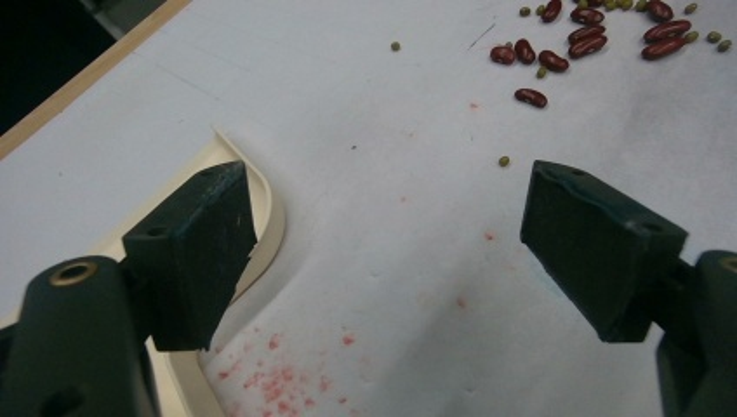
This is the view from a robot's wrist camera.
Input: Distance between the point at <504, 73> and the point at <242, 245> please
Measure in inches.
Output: 6.3
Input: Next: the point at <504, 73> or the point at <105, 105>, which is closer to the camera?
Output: point at <504, 73>
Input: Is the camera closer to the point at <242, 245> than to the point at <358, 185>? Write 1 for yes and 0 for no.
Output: 1
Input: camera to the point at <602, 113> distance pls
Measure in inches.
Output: 6.5
